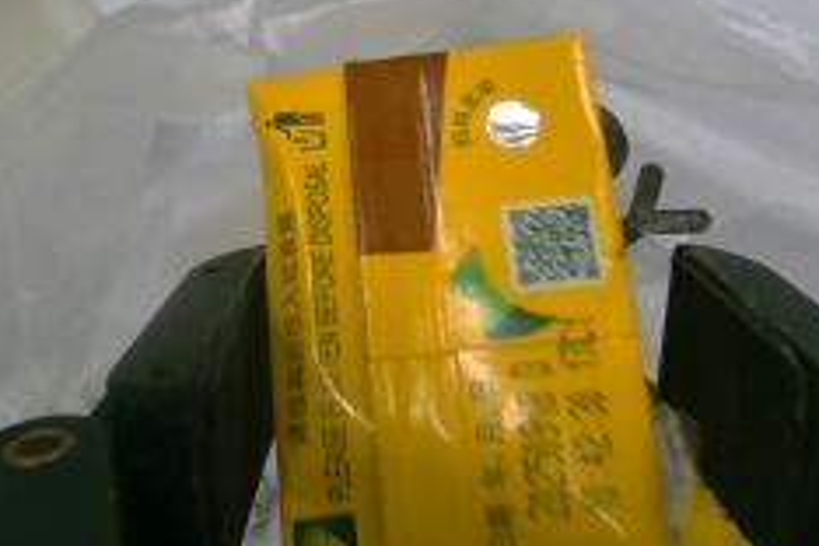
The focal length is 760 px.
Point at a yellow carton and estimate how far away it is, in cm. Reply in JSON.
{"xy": [474, 516], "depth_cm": 7.5}
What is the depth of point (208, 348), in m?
0.07
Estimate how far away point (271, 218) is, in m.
0.09
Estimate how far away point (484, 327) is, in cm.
7.9
